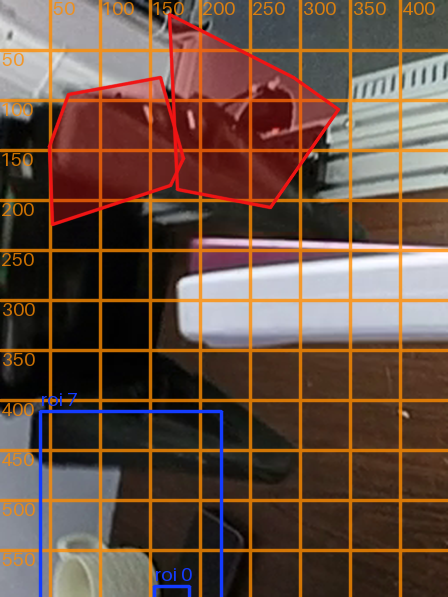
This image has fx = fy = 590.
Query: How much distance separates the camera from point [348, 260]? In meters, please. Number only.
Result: 0.086
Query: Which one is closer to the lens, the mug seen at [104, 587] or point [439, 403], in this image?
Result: point [439, 403]
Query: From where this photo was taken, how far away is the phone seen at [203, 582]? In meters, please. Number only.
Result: 0.534
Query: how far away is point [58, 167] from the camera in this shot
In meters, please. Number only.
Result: 0.152
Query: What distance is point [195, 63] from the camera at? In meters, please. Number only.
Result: 0.772
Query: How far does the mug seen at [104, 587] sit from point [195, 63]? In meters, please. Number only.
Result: 0.664
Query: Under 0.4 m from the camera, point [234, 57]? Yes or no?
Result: no
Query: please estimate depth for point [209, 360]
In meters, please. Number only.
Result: 0.618
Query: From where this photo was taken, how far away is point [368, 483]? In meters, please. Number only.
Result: 0.445
